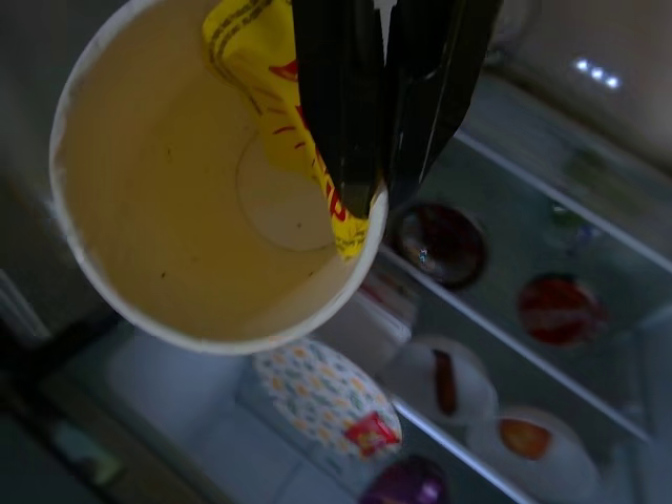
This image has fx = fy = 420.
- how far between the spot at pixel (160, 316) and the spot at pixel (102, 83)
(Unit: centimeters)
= 5.9
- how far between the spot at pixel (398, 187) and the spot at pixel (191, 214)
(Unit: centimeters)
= 9.1
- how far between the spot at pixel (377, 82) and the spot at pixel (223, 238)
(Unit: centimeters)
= 10.6
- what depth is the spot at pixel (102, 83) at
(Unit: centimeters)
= 9.8
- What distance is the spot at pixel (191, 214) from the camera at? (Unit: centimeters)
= 14.9
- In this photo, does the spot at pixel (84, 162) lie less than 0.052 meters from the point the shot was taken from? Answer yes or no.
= No
